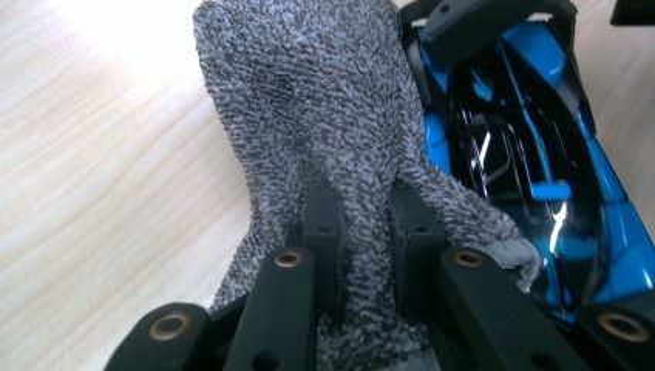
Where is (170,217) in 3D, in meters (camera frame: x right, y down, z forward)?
(-0.060, 0.012, 0.128)

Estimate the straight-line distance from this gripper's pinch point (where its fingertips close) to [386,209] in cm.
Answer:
3.4

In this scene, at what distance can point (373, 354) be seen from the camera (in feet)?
0.242

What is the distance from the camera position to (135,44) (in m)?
0.166

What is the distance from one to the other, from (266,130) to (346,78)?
25mm

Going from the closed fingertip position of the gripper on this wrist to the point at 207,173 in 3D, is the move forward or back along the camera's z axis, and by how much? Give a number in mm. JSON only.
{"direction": "forward", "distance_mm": 22}

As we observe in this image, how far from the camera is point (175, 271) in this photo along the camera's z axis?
4.71 inches

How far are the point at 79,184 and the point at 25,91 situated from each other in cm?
6.1

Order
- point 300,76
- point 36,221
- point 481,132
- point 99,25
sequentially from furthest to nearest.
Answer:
point 99,25, point 36,221, point 481,132, point 300,76

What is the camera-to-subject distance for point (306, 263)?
0.064 meters

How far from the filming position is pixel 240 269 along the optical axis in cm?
9.3

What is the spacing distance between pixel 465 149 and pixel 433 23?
0.044m

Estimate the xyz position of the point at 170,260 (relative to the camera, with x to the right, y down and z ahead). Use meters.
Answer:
(-0.057, 0.027, 0.121)

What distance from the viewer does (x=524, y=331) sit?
1.93 inches

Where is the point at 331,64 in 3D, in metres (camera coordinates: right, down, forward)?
(0.001, -0.031, 0.086)

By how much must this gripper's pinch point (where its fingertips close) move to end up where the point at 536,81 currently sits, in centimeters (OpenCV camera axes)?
(6.4, -4.4, 0.3)

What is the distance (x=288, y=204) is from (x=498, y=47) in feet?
0.323

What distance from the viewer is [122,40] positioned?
0.167 m

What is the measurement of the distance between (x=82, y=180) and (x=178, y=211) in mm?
44

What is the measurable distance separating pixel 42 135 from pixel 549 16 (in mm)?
214

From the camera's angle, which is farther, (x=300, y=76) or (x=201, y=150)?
(x=201, y=150)

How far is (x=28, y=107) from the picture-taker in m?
0.150

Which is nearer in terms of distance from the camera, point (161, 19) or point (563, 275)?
point (563, 275)

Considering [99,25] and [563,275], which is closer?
[563,275]

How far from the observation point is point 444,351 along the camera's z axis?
0.067 metres

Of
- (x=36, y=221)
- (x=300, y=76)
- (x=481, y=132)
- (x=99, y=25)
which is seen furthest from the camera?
(x=99, y=25)

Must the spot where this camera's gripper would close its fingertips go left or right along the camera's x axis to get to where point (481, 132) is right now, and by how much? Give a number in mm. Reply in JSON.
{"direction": "right", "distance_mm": 40}
